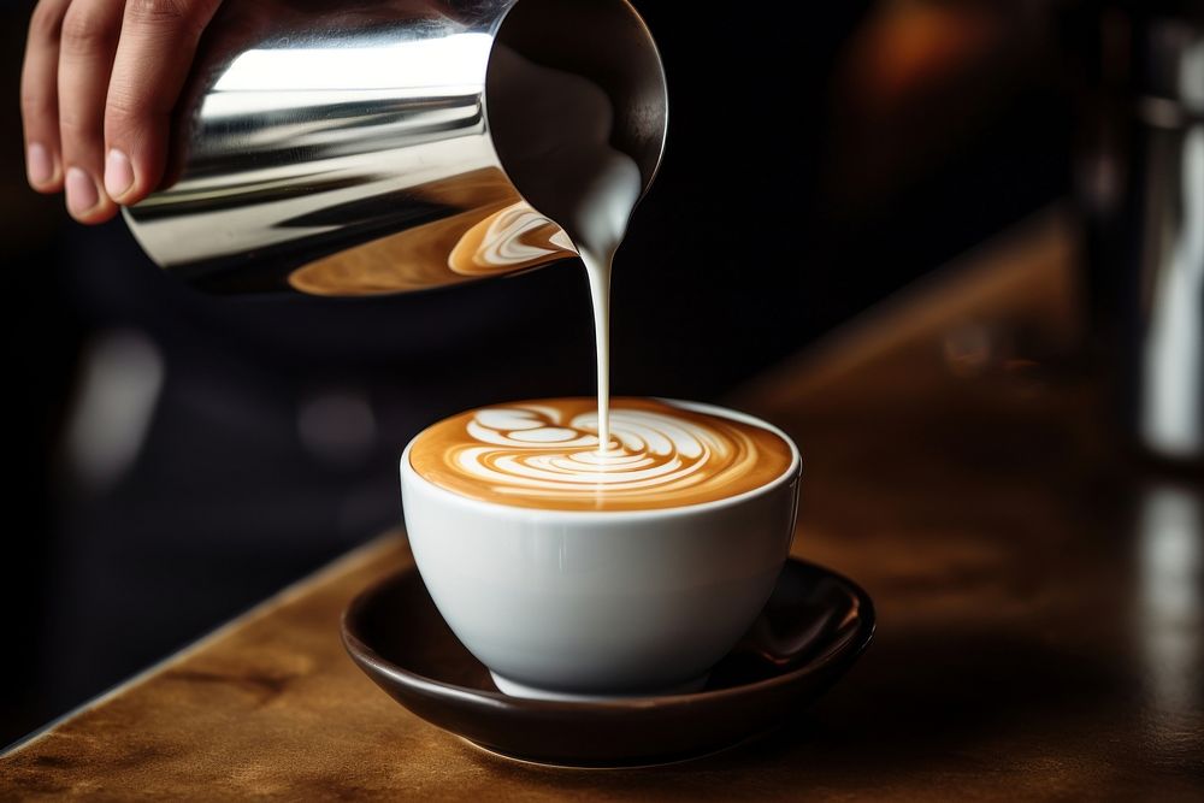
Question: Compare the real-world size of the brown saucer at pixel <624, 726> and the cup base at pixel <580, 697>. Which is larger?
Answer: The brown saucer.

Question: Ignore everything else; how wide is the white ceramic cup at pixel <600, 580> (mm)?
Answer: Approximately 91 mm.

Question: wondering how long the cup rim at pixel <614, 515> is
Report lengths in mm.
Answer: Approximately 101 mm.

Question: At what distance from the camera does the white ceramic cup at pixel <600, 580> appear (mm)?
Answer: Approximately 528 mm.

